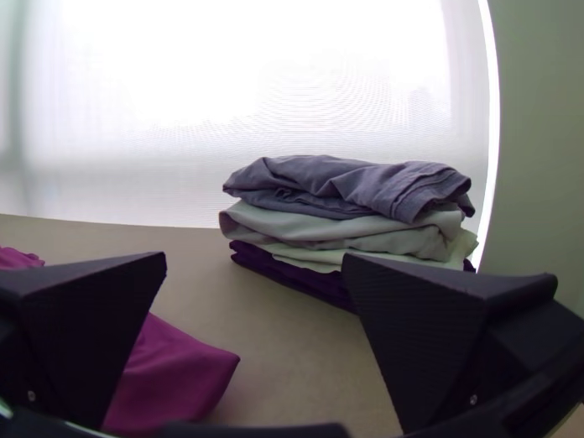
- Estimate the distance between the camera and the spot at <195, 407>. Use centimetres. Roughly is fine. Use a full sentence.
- In camera coordinates, the spot at <195, 407> has a depth of 17cm.
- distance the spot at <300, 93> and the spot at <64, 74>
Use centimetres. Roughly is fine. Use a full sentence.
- In the real scene, the spot at <300, 93> and the spot at <64, 74> are separated by 63cm, point to point.
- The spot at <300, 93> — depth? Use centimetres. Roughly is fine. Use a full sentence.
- The range from the camera to the spot at <300, 93> is 57cm.
